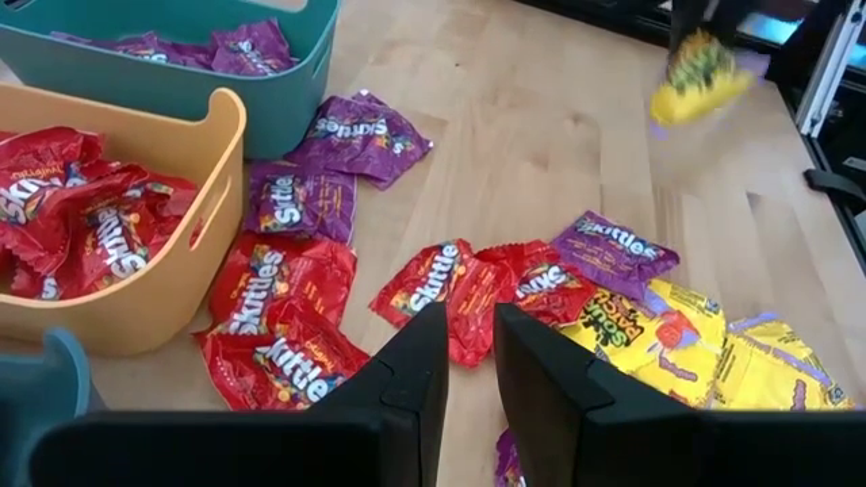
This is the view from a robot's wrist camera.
If the purple candy packet at pixel (620, 261) and the red candy packet at pixel (278, 371) were packed in a box in reverse order from how the photo shows them, which side would the red candy packet at pixel (278, 371) be on, left or right? -> right
Judged from the camera's view, is the sentence 'the red candy packet at pixel (278, 371) is not on the gripper's right' false or true? -> true
After turning the picture upside down, would the purple candy packet at pixel (620, 261) end up nearer the bottom edge than the red candy packet at pixel (278, 371)? -> yes
A graduated filter darkens the photo progressively toward its top edge. Which of the red candy packet at pixel (278, 371) or the purple candy packet at pixel (620, 261) gets darkened more? -> the purple candy packet
Which half of the photo could be discarded by mistake without losing the part of the orange bin at pixel (125, 318), left or right? -> right
